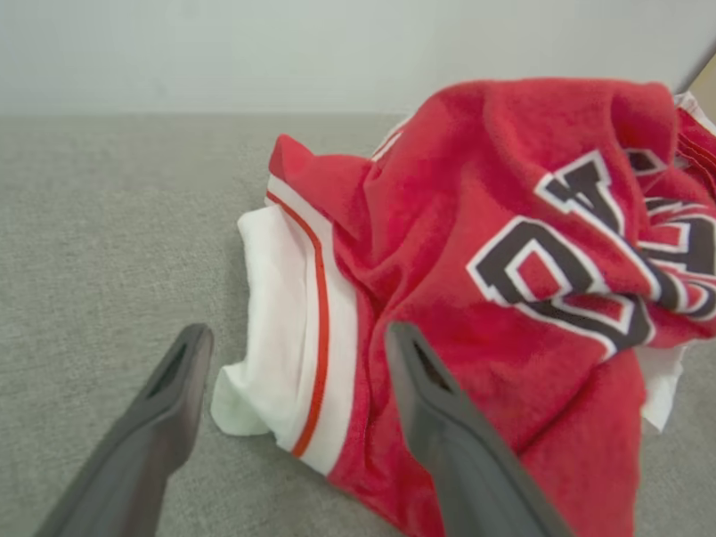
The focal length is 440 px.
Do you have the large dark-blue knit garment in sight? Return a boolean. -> False
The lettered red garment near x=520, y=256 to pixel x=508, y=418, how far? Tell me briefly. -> ~4.0 centimetres
